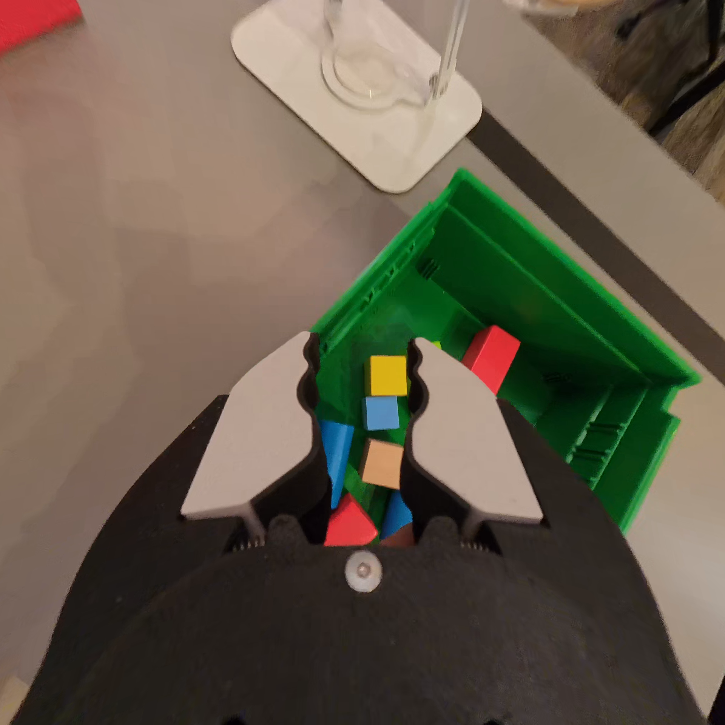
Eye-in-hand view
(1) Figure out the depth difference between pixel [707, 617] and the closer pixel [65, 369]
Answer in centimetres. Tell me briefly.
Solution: By about 5.2cm.
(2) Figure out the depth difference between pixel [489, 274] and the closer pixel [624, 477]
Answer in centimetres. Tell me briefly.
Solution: By about 4.8cm.
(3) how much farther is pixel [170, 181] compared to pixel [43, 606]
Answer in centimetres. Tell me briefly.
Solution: Around 5.8cm, I think.
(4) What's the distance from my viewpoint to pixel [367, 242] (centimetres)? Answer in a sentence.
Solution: Pixel [367, 242] sits about 28.9cm away.
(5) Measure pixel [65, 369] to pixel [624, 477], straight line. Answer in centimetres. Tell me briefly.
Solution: About 40.1cm.
